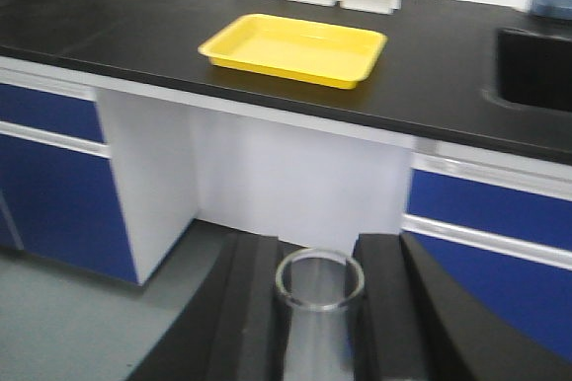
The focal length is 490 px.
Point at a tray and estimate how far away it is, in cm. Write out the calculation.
Location: (301, 50)
Edges: (214, 36), (373, 62)
Size in pixels = sqrt((373 - 214)^2 + (62 - 36)^2) = 161 px
Actual size: about 33.6 cm
Depth = focal length * actual size / size in pixels = 490 * 33.6 / 161 = 102.3 cm
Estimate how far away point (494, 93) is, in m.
0.907
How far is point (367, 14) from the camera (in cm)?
126.4
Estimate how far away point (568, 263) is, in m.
0.887
